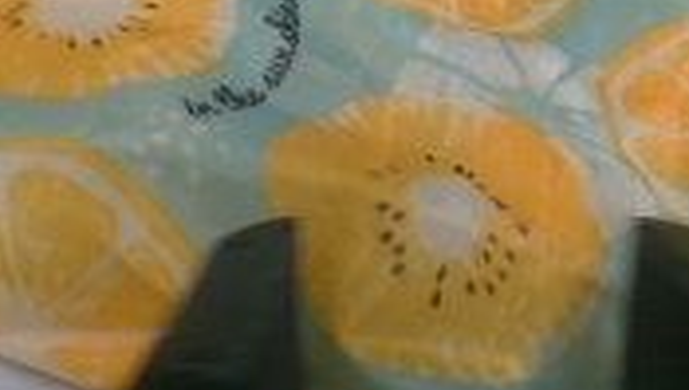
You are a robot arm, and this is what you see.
- Estimate the distance between the camera and the spot at x=505, y=37. Use cm.
- Depth: 13.7 cm.
- Estimate how far the spot at x=419, y=230 lies from the spot at x=297, y=273 in the physical scene. Use cm.
- ~2.6 cm
- How far off is the spot at x=222, y=49 from whoever took this picture? Use cm.
- I'd estimate 12.5 cm.
- How far is the spot at x=462, y=163 to the spot at x=214, y=380? Use cm.
- Around 5.9 cm.
- How far away does the spot at x=297, y=273 sit from the point where this was shot? Use cm.
- Its depth is about 8.9 cm.
- quick q: the spot at x=462, y=163 farther from cam than the spot at x=214, y=380? Answer yes or no.
- Yes.
